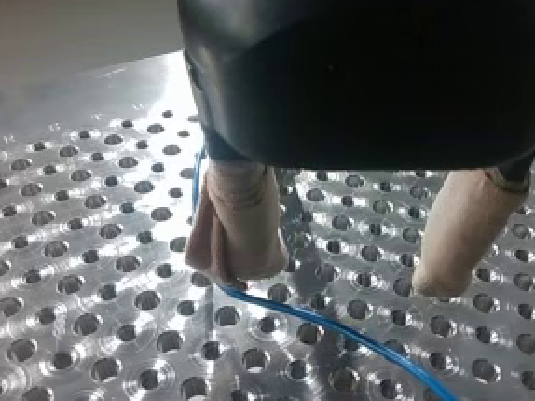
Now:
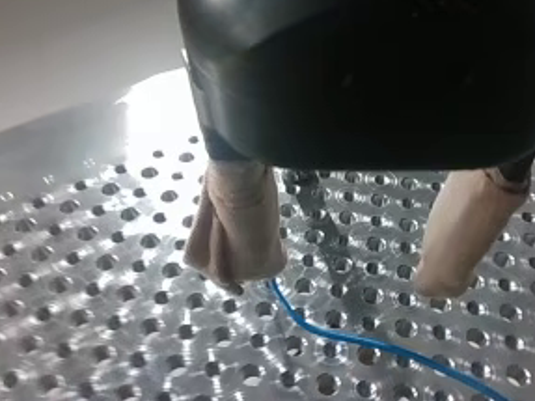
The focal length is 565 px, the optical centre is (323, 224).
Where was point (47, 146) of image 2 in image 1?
[17, 110]
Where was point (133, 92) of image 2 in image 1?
[118, 70]
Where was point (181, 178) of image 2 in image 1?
[146, 146]
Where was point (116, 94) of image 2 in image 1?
[101, 70]
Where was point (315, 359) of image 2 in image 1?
[248, 332]
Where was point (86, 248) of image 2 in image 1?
[26, 204]
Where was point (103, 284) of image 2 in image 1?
[33, 238]
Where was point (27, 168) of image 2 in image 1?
out of view
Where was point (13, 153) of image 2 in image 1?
out of view
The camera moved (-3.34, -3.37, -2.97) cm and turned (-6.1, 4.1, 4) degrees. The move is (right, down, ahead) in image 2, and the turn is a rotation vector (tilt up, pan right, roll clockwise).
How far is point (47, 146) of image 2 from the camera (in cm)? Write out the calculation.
Match in image 1: (17, 110)
Lens distortion: small
Without the rotation = (17, 110) rotated by (6.1, -4.1, -4) degrees = (-57, 64)
Shift in x = -57 - 47 = -104 px
Pixels from centre = -57 - 323 = -380 px
Depth = (focal length * move right - pixels from centre * move ahead) / shift = (565 * (-3.34) - (-380) * (-2.97)) / (-104) = (-1887.1 - 1128.6) / (-104) = -3015.7 / (-104) = 29.0 cm
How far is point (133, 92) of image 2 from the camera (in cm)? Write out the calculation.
Match in image 1: (118, 70)
Lens distortion: small
Without the rotation = (118, 70) rotated by (6.1, -4.1, -4) degrees = (49, 15)
Shift in x = 49 - 133 = -84 px
Pixels from centre = 49 - 323 = -274 px
Depth = (focal length * move right - pixels from centre * move ahead) / shift = (565 * (-3.34) - (-274) * (-2.97)) / (-84) = (-1887.1 - 813.78) / (-84) = -2700.88 / (-84) = 32.2 cm
